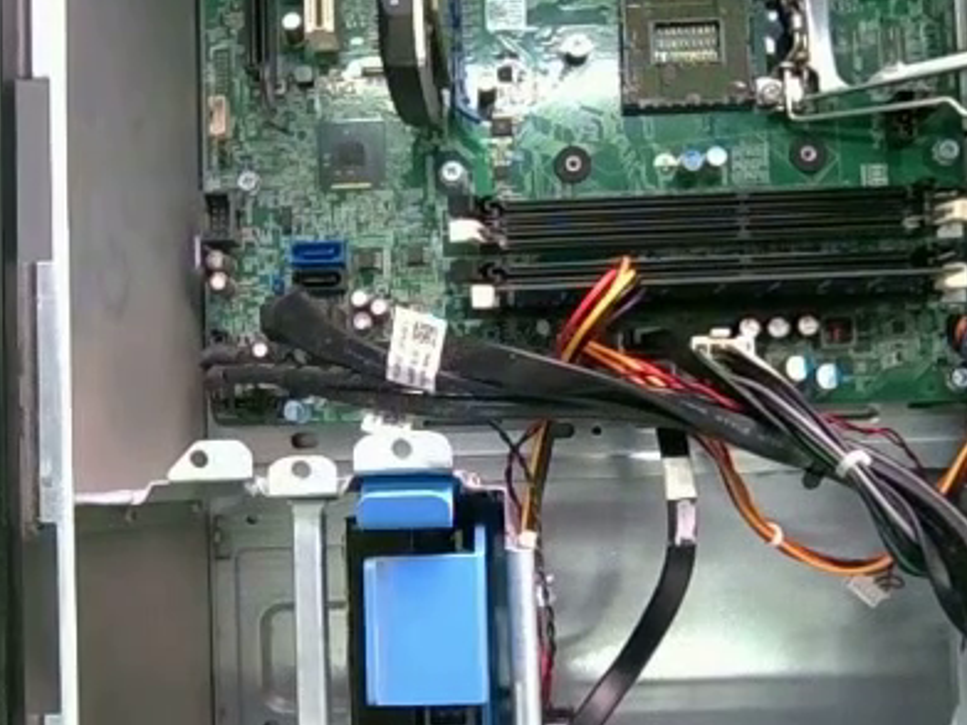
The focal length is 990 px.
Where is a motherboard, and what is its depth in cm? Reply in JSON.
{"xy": [508, 63], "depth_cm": 31.6}
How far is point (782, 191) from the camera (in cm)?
30.7
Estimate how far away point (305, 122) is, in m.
0.32
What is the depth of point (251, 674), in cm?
32.4
